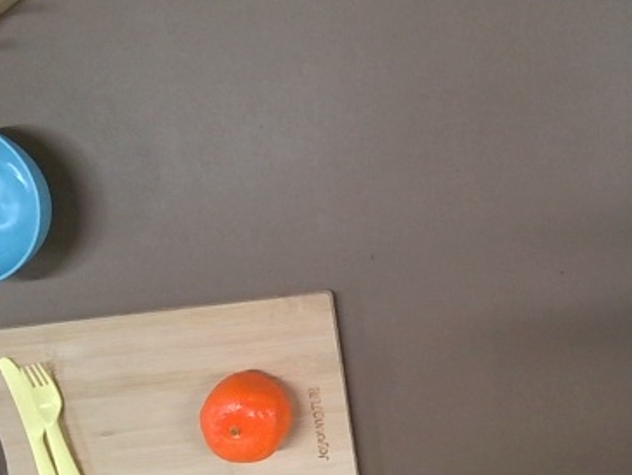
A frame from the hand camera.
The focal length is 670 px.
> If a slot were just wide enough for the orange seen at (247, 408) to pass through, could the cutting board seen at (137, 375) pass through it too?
no
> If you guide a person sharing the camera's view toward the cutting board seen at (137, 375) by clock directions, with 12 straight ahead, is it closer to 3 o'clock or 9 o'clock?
9 o'clock
